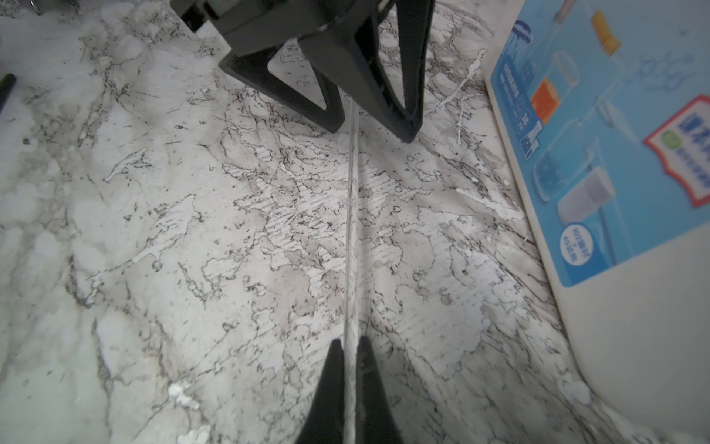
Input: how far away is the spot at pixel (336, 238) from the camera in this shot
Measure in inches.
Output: About 5.8 in.
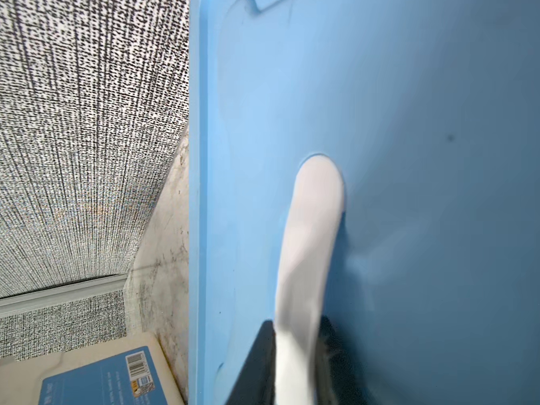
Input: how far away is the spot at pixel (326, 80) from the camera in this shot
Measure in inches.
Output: About 3.5 in.
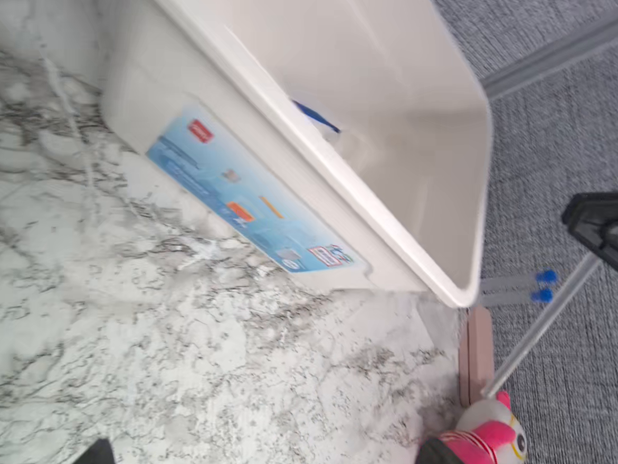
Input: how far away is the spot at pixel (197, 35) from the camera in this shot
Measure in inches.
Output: About 6.3 in.
